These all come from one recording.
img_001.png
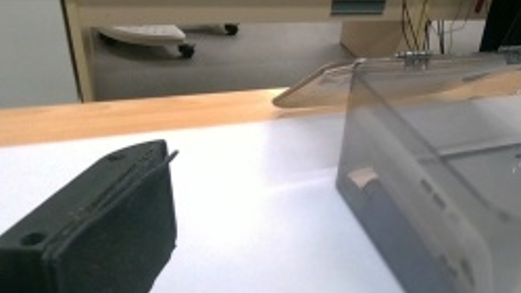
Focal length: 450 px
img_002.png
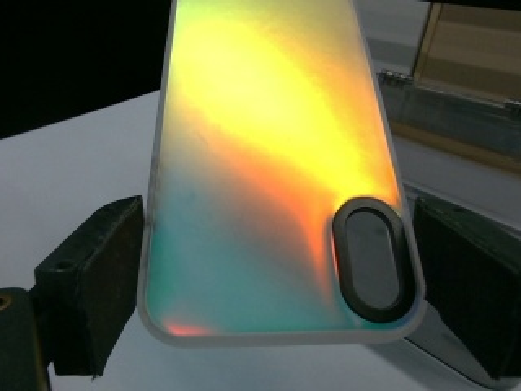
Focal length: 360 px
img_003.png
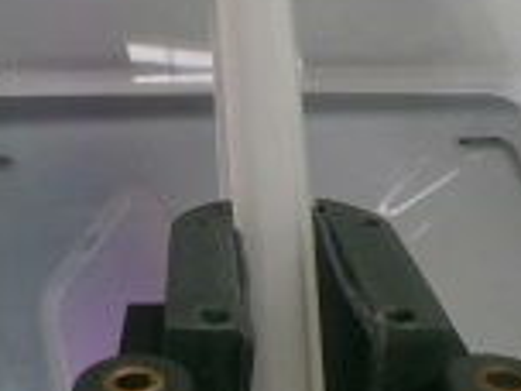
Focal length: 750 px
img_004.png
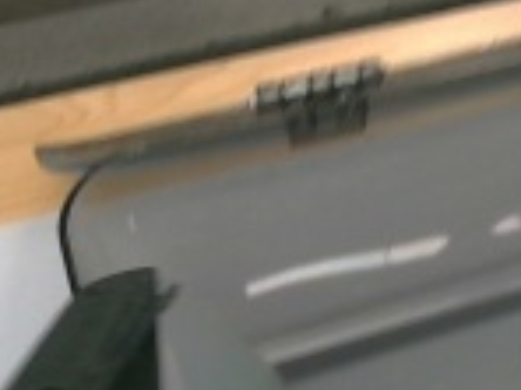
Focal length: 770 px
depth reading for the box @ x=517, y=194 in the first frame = 34.9 cm.
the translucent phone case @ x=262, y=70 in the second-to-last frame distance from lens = 10.5 cm.
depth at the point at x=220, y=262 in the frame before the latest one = 9.1 cm.
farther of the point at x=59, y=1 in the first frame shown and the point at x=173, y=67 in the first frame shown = The point at x=173, y=67 in the first frame shown.
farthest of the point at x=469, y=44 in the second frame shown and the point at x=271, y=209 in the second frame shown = The point at x=469, y=44 in the second frame shown.
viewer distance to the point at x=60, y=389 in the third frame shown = 16.4 cm.
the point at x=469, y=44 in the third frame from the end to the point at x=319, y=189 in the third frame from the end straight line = 138.3 cm.
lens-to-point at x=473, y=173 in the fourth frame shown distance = 21.4 cm.
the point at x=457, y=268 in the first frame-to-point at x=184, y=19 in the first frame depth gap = 118.4 cm.
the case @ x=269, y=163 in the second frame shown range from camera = 10.3 cm.
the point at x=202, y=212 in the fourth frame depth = 19.3 cm.
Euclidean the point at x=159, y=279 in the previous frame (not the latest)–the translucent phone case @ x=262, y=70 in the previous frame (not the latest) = 9.4 cm.
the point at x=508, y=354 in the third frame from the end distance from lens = 6.9 cm.
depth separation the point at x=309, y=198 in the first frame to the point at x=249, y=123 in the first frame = 8.0 cm.
